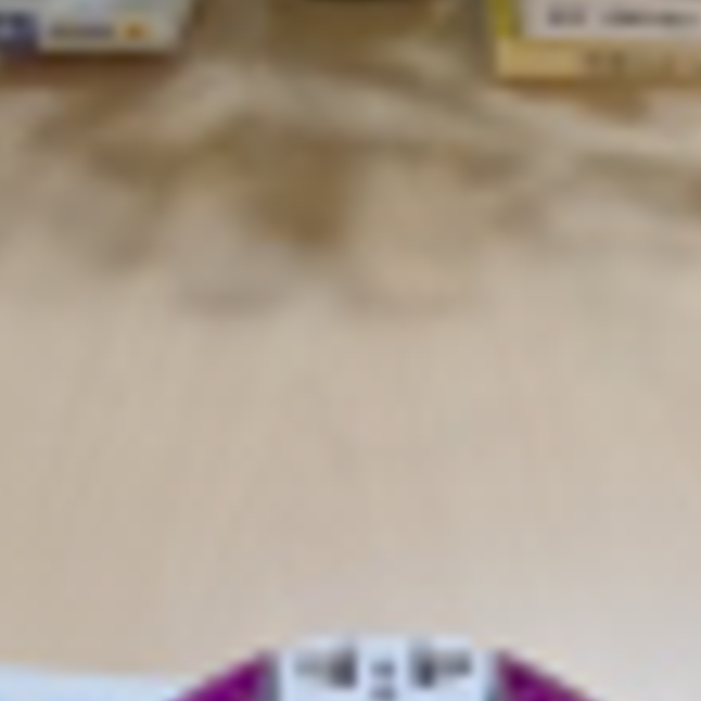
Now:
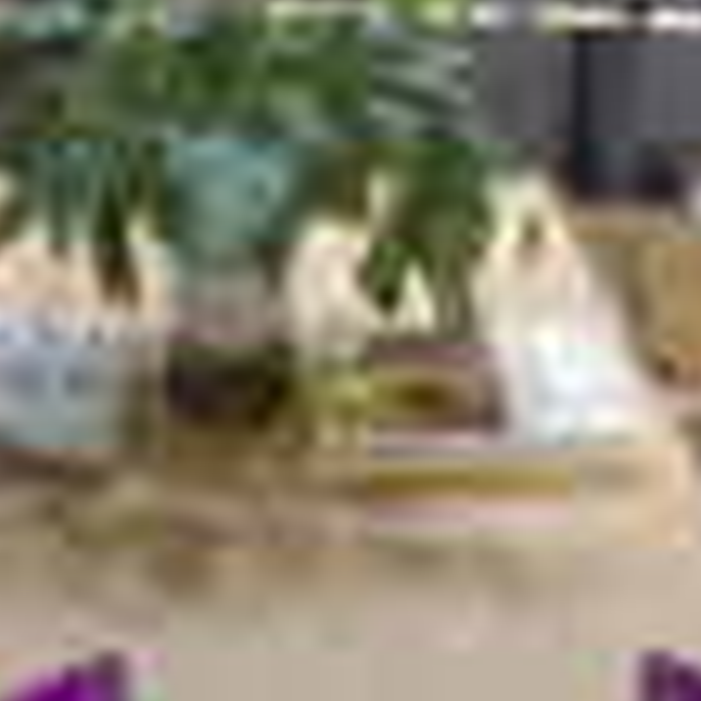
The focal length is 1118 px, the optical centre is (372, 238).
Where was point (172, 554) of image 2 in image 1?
[285, 185]
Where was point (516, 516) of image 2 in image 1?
out of view
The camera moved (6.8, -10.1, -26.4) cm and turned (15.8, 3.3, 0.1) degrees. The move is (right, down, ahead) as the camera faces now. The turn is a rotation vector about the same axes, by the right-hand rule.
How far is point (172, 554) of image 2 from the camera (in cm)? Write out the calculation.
Match in image 1: (285, 185)
Lens distortion: too large to triangulate
Estimated depth ≈ 63.8 cm
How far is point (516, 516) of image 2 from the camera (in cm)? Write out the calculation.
Match in image 1: out of view, so can't triangulate
Estimated depth ≈ 68.3 cm
